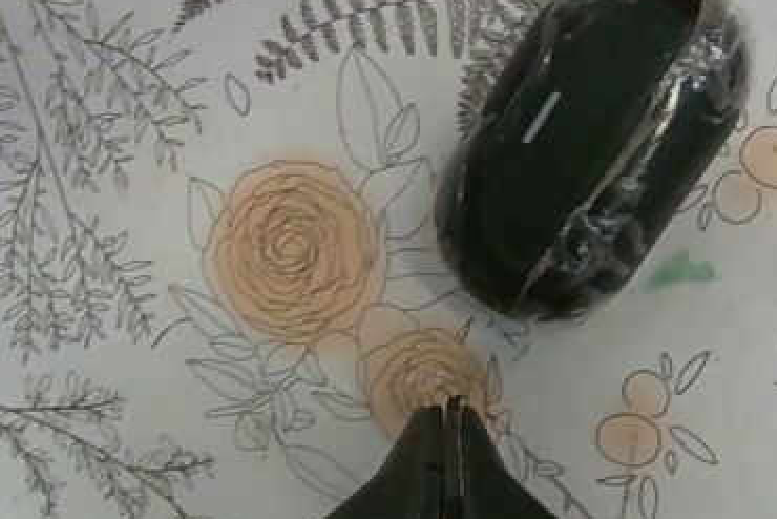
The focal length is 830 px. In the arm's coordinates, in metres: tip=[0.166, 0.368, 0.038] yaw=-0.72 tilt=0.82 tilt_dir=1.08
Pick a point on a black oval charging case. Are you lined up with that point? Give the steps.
Black oval charging case: at (589, 167)
Spot straight below the gripper: (475, 403)
Offset right in the image: about 0.025 m
Offset up in the image: about 0.046 m
Image right, in the arm's axes = (cos(yaw), sin(yaw)) = (cos(-0.72), sin(-0.72)) = (0.752, -0.659)
Image up, in the arm's axes = (-sin(yaw), cos(yaw)) = (0.659, 0.752)
Move = offset right * image right + offset up * image up = 0.025 * (0.752, -0.659) + 0.046 * (0.659, 0.752) = (0.049, 0.018) m
Goal = tip + move = (0.166, 0.368) + (0.049, 0.018) = (0.215, 0.386) m
Distance to move = sqrt(0.049^2 + 0.018^2) = 0.052 m
Lined up (within 0.02 m)? 0.052 >= 0.02, so no
